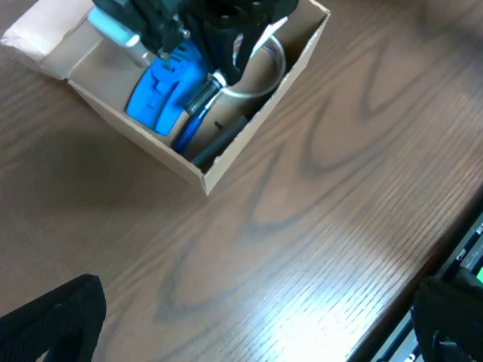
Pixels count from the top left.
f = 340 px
Operator: how far in front of the tool tip is the box near (51, 39), along the approach
Answer in mm.
Robot: 322 millimetres
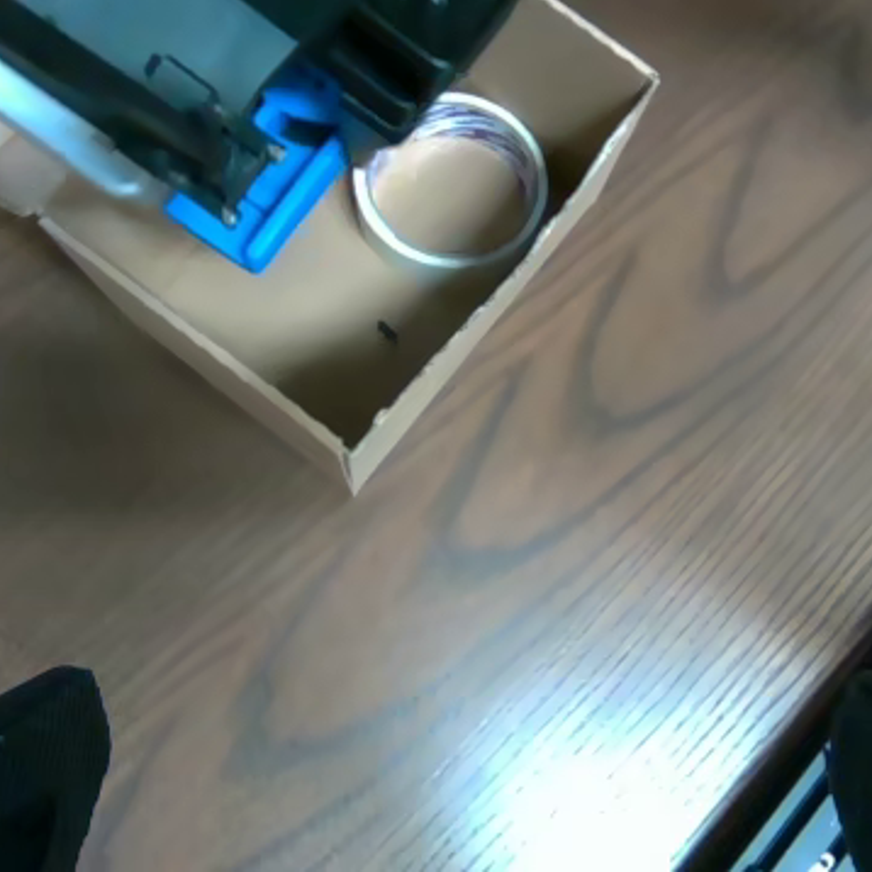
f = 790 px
Operator: how far in front of the tool tip is the box near (278, 334), along the approach
Answer in mm.
Robot: 280 millimetres
